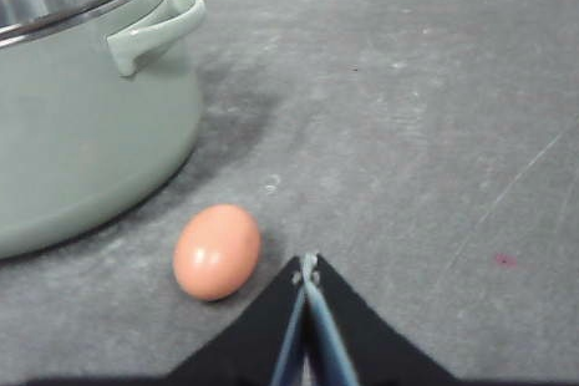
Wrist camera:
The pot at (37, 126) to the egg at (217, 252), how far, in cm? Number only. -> 12
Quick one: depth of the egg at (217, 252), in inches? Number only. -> 11
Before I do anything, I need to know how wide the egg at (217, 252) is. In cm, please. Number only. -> 4
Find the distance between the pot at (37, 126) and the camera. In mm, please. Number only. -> 298
